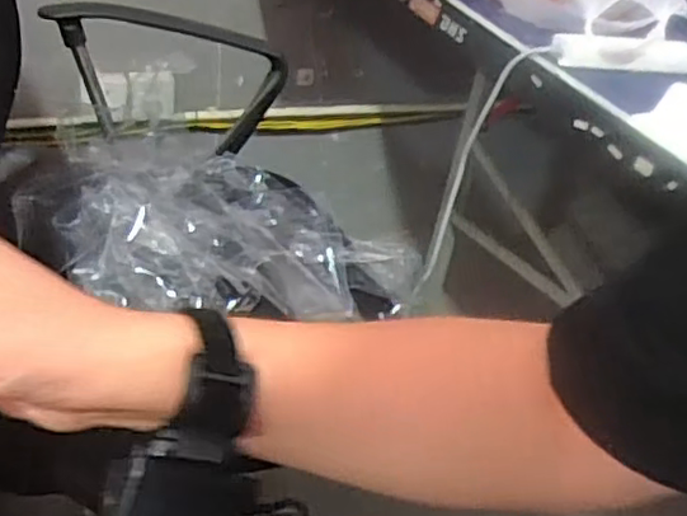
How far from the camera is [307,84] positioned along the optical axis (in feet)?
5.273

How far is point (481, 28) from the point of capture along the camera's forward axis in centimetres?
103.7

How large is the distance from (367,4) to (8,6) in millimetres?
835

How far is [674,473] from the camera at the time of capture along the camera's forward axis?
1.275 feet

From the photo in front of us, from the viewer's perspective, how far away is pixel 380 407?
0.394 m

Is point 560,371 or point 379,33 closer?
point 560,371

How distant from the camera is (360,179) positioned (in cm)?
183.8

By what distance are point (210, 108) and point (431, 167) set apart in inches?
24.84

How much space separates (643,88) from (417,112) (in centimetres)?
81.0

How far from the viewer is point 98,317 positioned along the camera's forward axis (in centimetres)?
35.0

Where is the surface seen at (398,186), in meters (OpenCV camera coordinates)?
(0.134, -0.184, 1.912)

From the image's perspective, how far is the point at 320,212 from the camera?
0.968m

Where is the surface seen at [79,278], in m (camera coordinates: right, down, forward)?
(-0.267, 0.019, 0.768)

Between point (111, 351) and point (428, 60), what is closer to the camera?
point (111, 351)

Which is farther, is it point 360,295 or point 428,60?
point 428,60

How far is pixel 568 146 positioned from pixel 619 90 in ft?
3.886

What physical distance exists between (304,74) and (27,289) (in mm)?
1321

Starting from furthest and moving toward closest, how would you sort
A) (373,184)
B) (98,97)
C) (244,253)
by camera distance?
(373,184) → (98,97) → (244,253)

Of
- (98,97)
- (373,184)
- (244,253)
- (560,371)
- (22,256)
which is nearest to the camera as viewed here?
(22,256)

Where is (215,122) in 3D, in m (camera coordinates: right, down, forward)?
(-0.267, -0.282, 1.552)

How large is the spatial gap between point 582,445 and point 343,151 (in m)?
1.407

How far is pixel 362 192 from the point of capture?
6.095ft

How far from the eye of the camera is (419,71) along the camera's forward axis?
1653 millimetres
